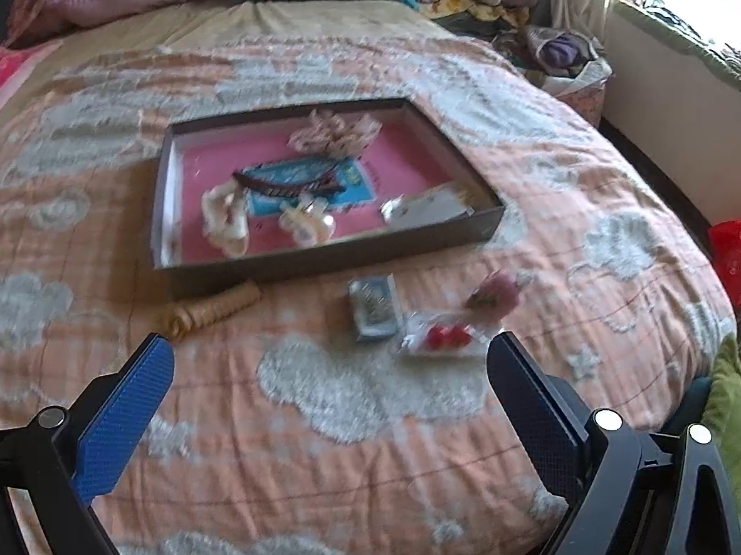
Q: Which edge of the photo, right or left, is the pink ornament farther from?
A. left
B. right
A: A
Q: If pixel size alone were used to judge real size, would that method underestimate or overestimate the small grey packet at <374, 306> relative to the pale bow?
A. overestimate
B. underestimate
A: A
Q: Would the pink ornament lead if the pink ornament and the pale bow got reeled in toward the camera together?
A. yes
B. no
A: A
Q: The arm nudges the pale bow directly toward the pink ornament. In which image direction does the pale bow move, left or right?
A. right
B. left
A: A
